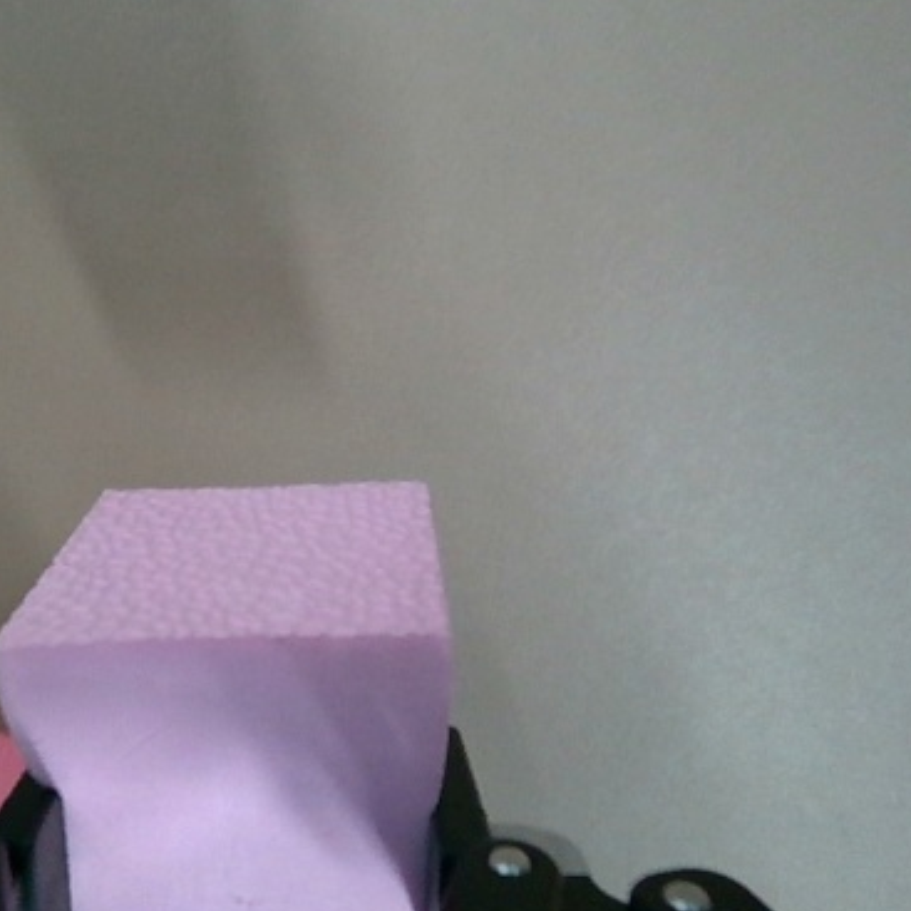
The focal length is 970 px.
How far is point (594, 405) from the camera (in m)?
0.311
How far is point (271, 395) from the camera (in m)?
0.325
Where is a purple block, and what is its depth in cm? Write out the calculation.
Position in the image: (224, 671)
Edge pixels: (26, 753), (443, 753)
Span in the image = 443 - 26 = 417 px
True span ~ 5.6 cm
Depth = focal length * true span / span in the image = 970 * 5.6 / 417 = 13.0 cm
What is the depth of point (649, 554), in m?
0.322
